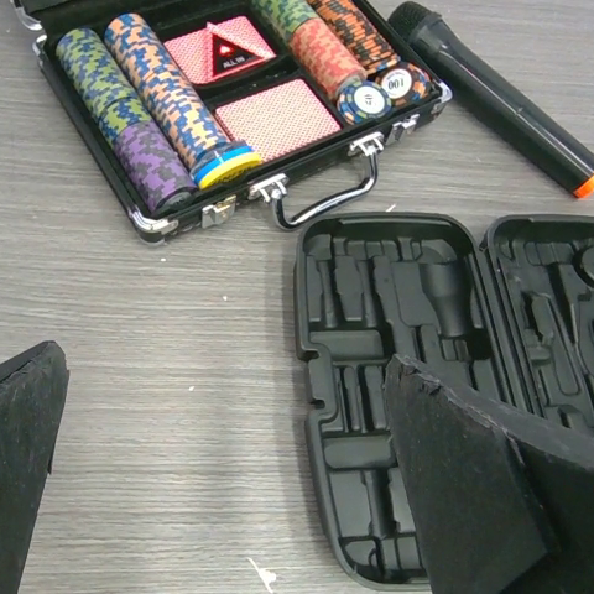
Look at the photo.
> Give the horizontal direction the case near column 540, row 314 has to move in to be centred in the image.
A) right
B) left
B)
> Across the image, toward the latch near column 215, row 210, which way does the case near column 540, row 314 need to go? Left or right?
A) right
B) left
B)
> Using the case near column 540, row 314 as the origin, is the latch near column 215, row 210 up or down along the image's vertical axis?
A) up
B) down
A)
